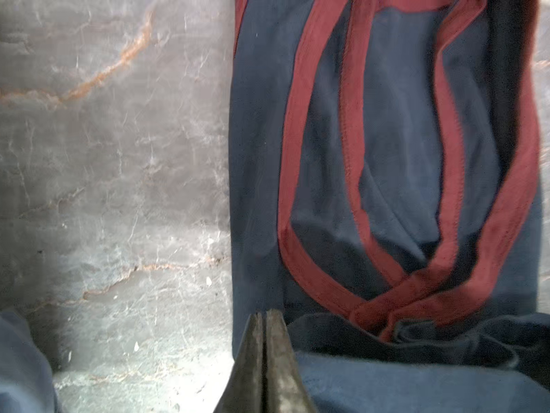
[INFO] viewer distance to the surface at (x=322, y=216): 15.4 cm
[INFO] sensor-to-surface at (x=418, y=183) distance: 15.8 cm
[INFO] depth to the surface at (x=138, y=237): 15.1 cm
